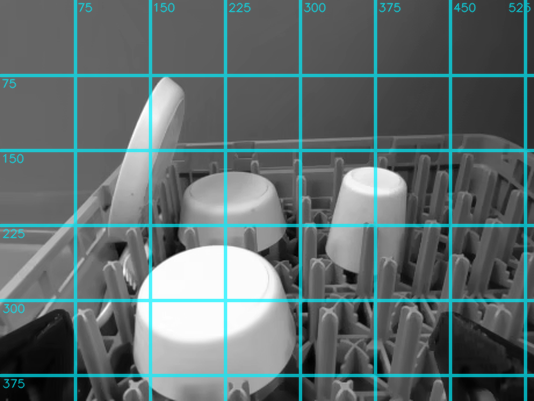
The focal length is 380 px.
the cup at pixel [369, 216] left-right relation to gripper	right
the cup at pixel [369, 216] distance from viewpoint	336 mm
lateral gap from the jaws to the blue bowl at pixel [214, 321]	26 mm to the left
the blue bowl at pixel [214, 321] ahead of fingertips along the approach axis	104 mm
